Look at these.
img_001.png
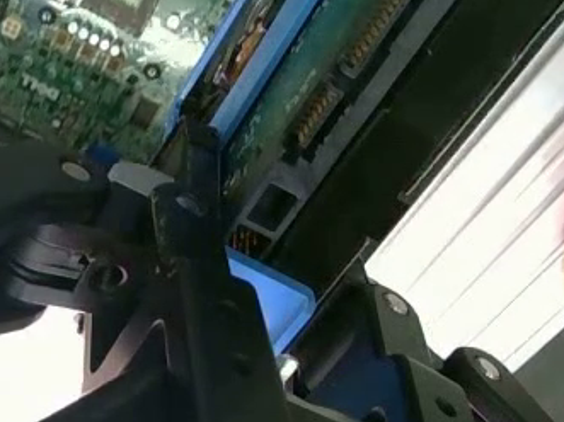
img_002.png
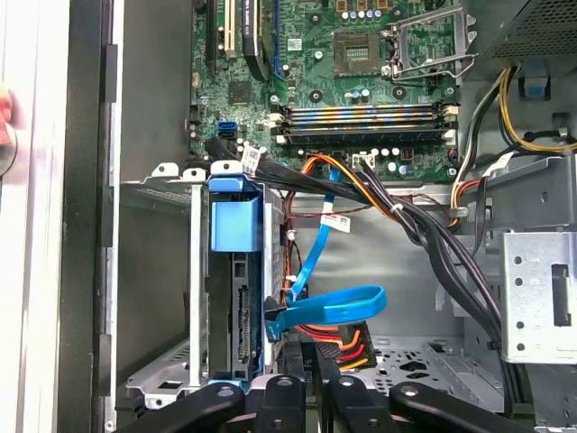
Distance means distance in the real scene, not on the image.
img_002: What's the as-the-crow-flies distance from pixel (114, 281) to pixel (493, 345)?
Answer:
Just about 20.6 centimetres.
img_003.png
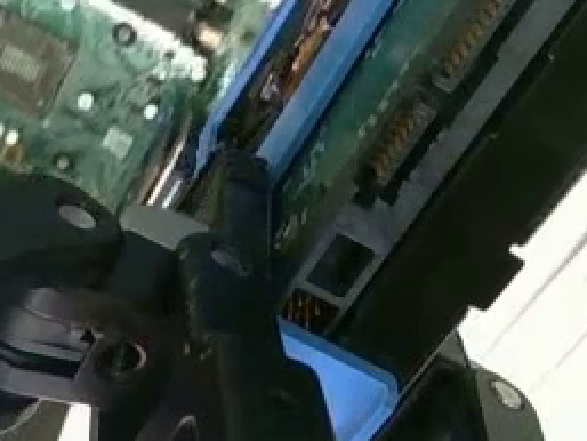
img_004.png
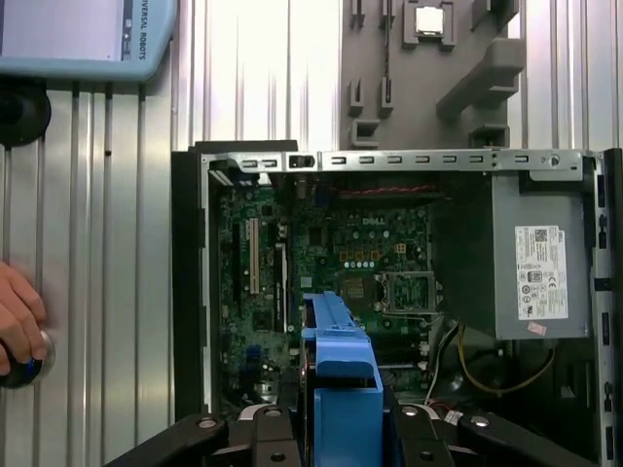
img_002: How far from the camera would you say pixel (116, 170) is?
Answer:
Pixel (116, 170) sits about 18.6 centimetres away.
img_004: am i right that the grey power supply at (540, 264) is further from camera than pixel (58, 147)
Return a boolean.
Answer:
False
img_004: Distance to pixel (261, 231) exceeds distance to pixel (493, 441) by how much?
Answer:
It's 34.9 centimetres deeper.
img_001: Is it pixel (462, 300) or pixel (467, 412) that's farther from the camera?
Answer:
Pixel (462, 300) is farther.
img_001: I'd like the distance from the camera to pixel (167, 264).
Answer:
Around 9.6 centimetres.
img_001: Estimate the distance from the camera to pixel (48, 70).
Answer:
I'd estimate 42.9 centimetres.
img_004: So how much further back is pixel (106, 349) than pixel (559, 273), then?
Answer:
Close to 14.4 centimetres.
